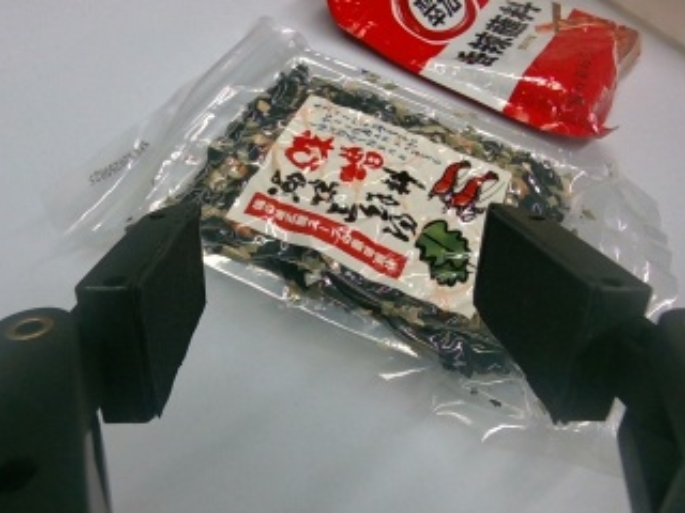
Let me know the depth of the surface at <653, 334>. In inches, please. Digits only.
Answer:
2.9
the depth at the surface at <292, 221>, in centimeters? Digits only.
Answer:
21.3
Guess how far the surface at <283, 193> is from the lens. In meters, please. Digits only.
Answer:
0.223
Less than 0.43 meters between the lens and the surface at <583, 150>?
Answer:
yes
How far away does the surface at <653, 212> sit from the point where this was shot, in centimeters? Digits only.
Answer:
27.4
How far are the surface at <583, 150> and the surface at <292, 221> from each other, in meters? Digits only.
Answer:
0.194
